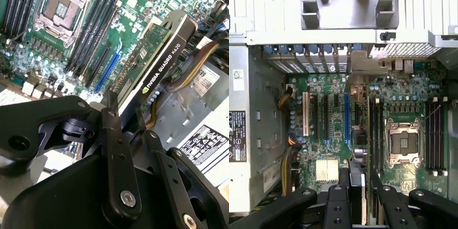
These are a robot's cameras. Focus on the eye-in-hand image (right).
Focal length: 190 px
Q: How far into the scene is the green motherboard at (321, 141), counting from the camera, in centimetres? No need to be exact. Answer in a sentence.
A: The range from the camera to the green motherboard at (321, 141) is 38 centimeters.
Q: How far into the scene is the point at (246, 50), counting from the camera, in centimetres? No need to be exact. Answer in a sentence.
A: The range from the camera to the point at (246, 50) is 23 centimeters.
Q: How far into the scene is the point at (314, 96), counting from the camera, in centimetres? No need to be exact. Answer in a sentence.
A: The range from the camera to the point at (314, 96) is 38 centimeters.
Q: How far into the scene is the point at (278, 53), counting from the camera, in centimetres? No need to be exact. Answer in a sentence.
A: The range from the camera to the point at (278, 53) is 27 centimeters.
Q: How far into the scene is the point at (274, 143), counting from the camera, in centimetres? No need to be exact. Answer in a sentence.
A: The range from the camera to the point at (274, 143) is 32 centimeters.
